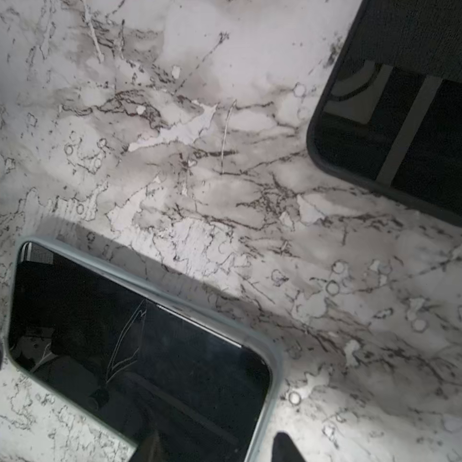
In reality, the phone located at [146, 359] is 0.074 m wide.
